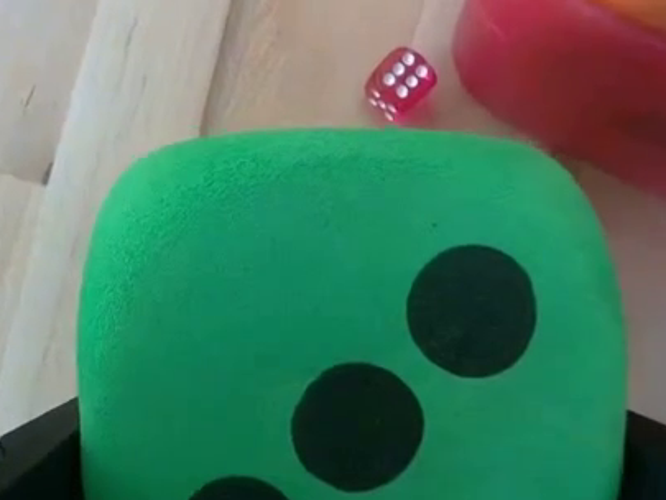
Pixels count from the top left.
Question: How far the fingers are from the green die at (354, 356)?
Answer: ~42 millimeters

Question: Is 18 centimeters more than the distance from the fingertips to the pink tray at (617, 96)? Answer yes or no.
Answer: yes

